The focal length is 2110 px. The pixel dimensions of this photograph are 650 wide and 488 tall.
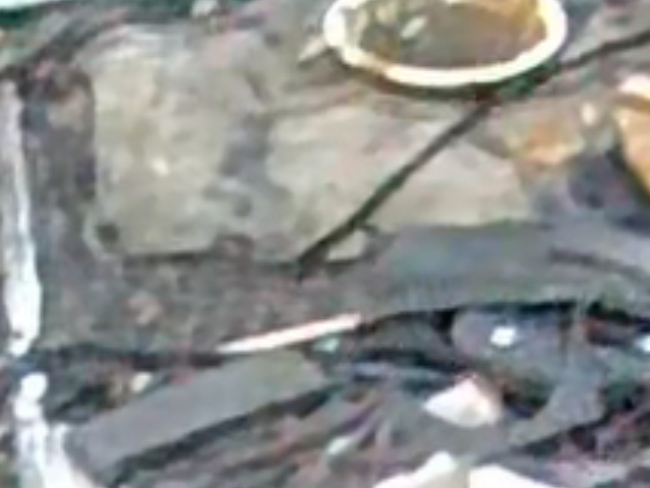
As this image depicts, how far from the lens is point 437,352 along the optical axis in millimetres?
1033

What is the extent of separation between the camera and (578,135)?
1.149 metres

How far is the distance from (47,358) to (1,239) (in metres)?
0.081

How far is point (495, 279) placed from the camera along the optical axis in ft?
3.506

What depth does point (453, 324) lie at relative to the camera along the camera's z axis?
1045 mm

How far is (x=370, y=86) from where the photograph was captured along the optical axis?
119.8 centimetres

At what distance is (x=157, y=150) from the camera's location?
114.8 cm

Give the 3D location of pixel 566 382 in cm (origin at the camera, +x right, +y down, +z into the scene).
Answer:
(11.5, 6.6, 100.4)

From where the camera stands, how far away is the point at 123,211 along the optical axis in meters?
1.113

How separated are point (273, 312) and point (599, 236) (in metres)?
0.173

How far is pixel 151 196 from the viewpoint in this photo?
3.679 ft

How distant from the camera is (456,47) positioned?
48.45 inches

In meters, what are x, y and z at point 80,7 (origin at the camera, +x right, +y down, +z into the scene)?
(-0.146, -0.142, 1.276)

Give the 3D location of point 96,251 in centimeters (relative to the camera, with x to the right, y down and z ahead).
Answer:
(-11.8, 0.4, 109.2)
